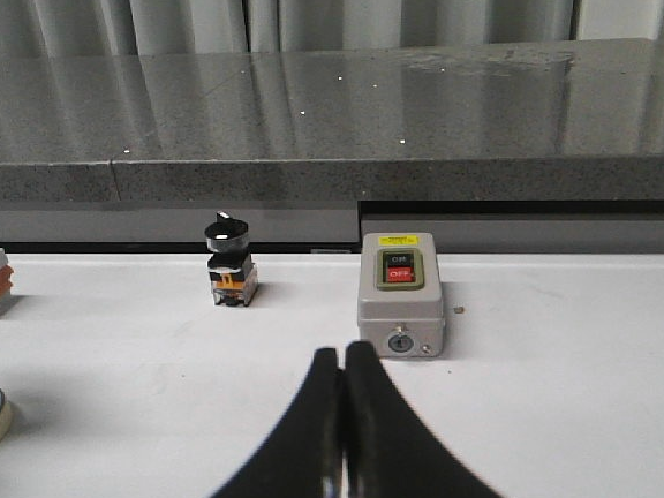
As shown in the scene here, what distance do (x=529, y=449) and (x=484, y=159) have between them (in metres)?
0.238

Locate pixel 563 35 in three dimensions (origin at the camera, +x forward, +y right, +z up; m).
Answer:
(1.019, 0.417, 0.386)

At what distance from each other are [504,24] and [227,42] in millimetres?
511

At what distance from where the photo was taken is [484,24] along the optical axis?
3.341 ft

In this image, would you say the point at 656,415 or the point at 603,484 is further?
the point at 656,415

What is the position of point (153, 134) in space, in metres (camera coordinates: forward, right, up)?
(0.591, -0.185, 0.119)

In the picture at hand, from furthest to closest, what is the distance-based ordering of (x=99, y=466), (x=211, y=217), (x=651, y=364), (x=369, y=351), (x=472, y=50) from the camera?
(x=472, y=50) → (x=211, y=217) → (x=651, y=364) → (x=99, y=466) → (x=369, y=351)

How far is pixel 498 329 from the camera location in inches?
16.61

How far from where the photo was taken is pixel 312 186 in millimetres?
501

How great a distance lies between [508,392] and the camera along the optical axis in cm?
36.4

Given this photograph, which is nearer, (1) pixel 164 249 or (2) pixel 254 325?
(2) pixel 254 325

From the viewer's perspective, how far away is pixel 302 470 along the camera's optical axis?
71 millimetres

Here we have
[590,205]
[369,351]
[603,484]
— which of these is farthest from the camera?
[590,205]

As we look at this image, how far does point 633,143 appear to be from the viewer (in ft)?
1.584

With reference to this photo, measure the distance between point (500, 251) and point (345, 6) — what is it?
2.349 ft

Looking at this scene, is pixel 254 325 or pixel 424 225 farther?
pixel 424 225

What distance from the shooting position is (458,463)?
0.074 m

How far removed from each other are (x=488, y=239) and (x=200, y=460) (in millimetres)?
317

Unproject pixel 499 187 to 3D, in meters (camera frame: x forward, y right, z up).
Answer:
(0.478, 0.142, 0.052)

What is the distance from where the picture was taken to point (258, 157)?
50.7cm

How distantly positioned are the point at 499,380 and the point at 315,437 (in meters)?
0.321

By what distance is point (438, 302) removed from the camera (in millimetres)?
372

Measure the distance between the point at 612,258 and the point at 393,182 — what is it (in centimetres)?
20.6
